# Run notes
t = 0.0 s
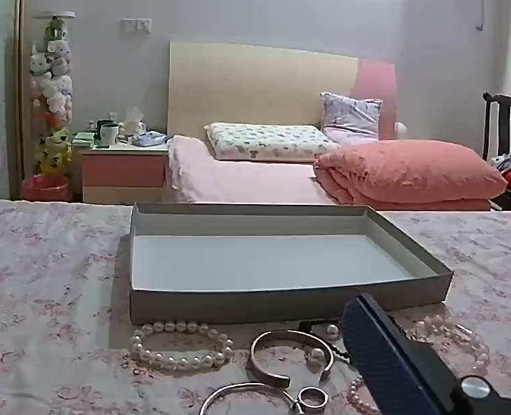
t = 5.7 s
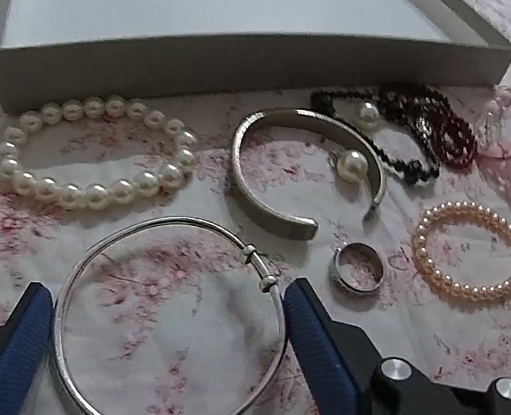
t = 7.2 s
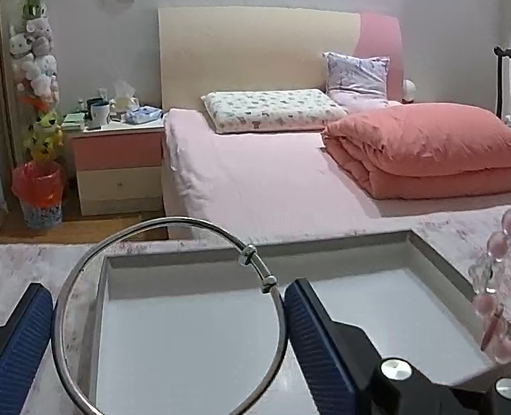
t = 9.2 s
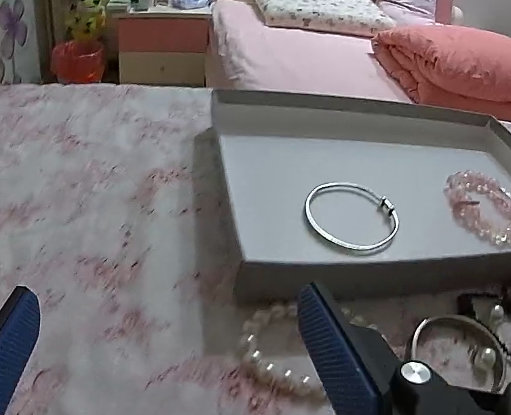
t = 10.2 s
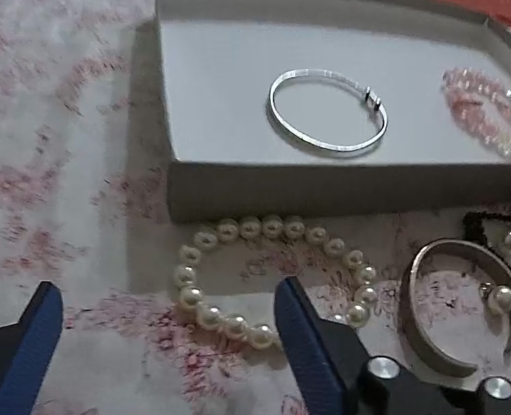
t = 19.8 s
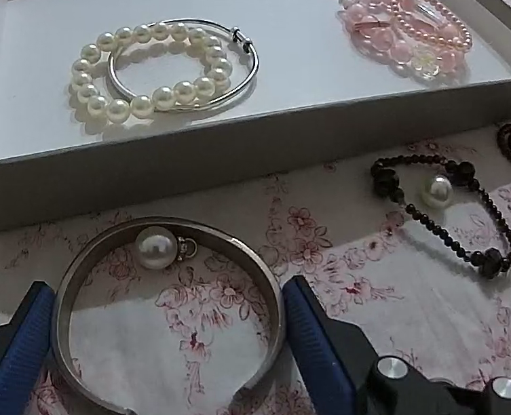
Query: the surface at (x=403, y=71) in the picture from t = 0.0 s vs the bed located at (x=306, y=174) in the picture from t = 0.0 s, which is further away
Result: the surface at (x=403, y=71) in the picture from t = 0.0 s
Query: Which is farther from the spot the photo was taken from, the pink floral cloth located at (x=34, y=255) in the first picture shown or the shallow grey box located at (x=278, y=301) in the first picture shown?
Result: That's the pink floral cloth.
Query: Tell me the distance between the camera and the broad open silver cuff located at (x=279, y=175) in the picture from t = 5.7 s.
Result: Somewhere near 0.17 metres.
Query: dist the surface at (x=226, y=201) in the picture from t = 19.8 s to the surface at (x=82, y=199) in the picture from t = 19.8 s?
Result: Around 0.05 metres.
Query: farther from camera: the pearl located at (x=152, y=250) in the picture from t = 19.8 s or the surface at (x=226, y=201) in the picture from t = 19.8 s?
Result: Probably the surface at (x=226, y=201) in the picture from t = 19.8 s.
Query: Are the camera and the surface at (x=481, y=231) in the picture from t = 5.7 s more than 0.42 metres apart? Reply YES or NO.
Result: NO
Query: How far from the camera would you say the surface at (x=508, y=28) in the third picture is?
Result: Roughly 2.60 metres from the viewpoint.
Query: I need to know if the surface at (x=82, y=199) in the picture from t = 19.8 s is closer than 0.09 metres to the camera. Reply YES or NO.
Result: NO
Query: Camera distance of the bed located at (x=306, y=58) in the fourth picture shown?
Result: 1.47 metres or so.
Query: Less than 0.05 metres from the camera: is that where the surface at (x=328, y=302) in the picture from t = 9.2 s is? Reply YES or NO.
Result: NO
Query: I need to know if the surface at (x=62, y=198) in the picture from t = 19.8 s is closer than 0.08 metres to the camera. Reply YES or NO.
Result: NO
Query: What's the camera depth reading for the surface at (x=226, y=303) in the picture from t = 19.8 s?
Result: I'd estimate 0.13 metres.
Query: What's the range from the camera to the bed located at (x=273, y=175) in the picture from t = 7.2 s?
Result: It's about 1.48 metres away.
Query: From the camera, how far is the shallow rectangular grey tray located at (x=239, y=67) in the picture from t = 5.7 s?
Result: Approximately 0.18 metres.
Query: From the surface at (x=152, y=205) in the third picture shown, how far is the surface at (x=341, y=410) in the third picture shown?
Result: I get 2.06 metres.
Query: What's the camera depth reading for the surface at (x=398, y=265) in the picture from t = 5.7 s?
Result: Looks like 0.16 metres.
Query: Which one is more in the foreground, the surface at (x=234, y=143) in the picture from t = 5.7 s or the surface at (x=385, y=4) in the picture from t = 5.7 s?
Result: The surface at (x=234, y=143) in the picture from t = 5.7 s is nearer the lens.
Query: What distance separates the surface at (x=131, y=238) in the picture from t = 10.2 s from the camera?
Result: The surface at (x=131, y=238) in the picture from t = 10.2 s sits about 0.16 metres away.
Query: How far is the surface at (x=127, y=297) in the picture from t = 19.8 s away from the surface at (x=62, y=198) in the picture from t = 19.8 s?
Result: Looks like 0.04 metres.
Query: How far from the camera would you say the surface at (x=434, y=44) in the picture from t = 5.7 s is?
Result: Close to 0.21 metres.
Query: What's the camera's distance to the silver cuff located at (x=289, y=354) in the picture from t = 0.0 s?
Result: Somewhere near 0.32 metres.
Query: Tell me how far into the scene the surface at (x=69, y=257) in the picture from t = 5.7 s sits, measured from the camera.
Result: About 0.13 metres from the camera.
